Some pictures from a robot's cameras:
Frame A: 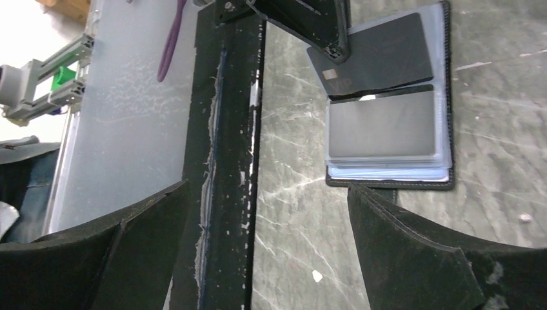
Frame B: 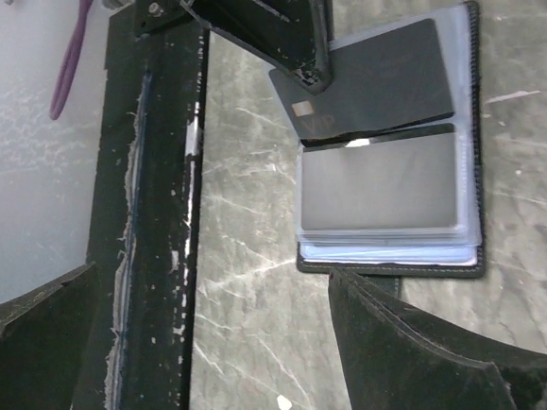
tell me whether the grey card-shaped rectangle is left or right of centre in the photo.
Right
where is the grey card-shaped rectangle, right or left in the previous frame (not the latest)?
Right
